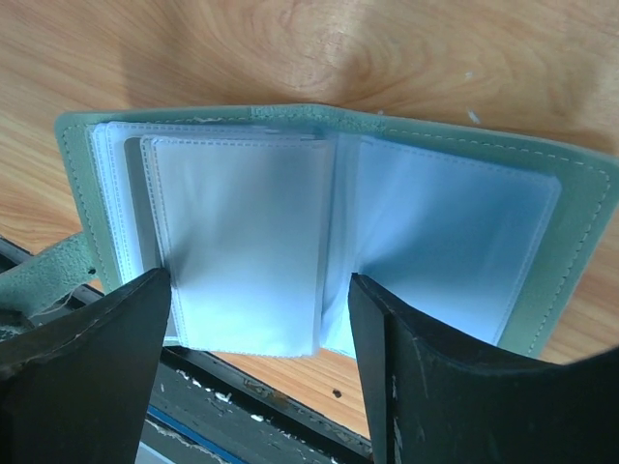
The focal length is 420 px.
What is the direct line distance between the surface at x=358, y=426 and the stitched teal card holder at pixel x=585, y=222? A rough figure will do. Answer in a sentence.
Answer:
My estimate is 139 mm.
Work out how far the stitched teal card holder at pixel x=585, y=222 is from the camera's viewpoint. A rough figure will do. Tell me briefly.
Answer:
Maybe 115 mm.
Could you estimate how far the surface at x=248, y=345 is from the camera? A rough figure will do. Tell me briefly.
Answer:
Roughly 162 mm.
Compare the surface at x=201, y=338 with the surface at x=430, y=120: which one is closer to the camera? Tell me briefly.
Answer:
The surface at x=430, y=120, by the look of it.
Is the surface at x=504, y=161 nearer than 300 mm to the camera or not?
Answer:
yes
What's the camera's distance to the surface at x=413, y=138? A rough figure will do. Answer in a sentence.
Answer:
I'd say 121 mm.
Is the surface at x=453, y=340 nearer the camera than the surface at x=358, y=426, or is it the reverse? Answer in a sentence.
Answer:
The surface at x=453, y=340 is closer.
